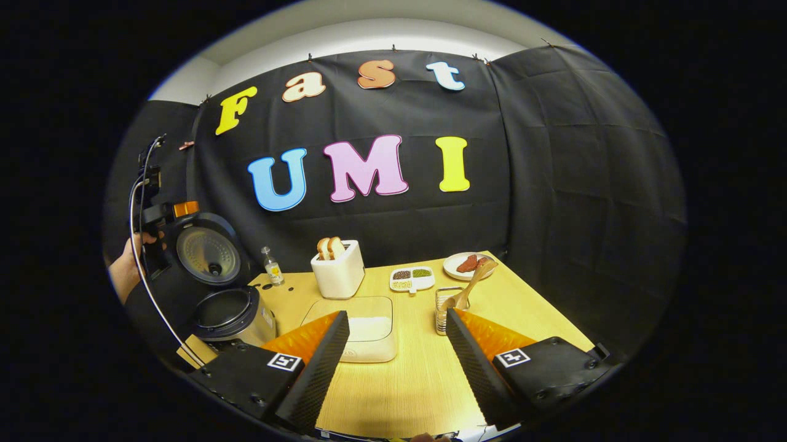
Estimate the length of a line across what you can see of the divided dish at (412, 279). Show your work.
Physical size ≈ 16.0 cm
Opposite edges: (389, 283), (434, 277)
Apparent size = sqrt((434 - 389)^2 + (283 - 277)^2) = 45 px
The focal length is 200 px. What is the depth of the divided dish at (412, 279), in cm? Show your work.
Depth = focal length * physical size / apparent size = 200 * 16.0 / 45 = 71.1 cm
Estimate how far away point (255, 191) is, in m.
0.775
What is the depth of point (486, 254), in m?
0.797
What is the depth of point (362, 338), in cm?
40.4
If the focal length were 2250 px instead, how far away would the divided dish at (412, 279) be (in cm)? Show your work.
Depth = focal length * physical size / apparent size = 2250 * 16.0 / 45 = 800.0 cm
